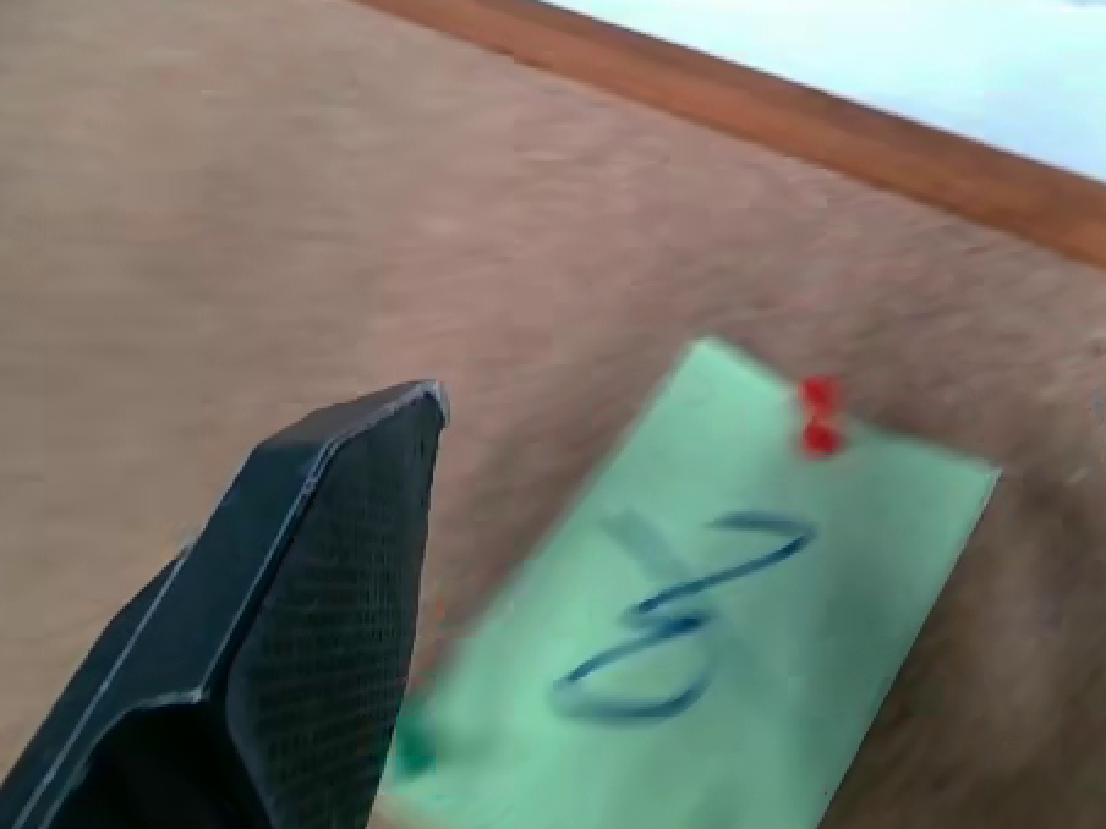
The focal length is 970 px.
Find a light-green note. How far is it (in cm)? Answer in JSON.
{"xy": [696, 707], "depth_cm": 12.8}
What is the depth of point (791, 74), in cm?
21.1
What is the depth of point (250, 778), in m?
0.060
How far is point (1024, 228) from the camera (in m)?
0.173
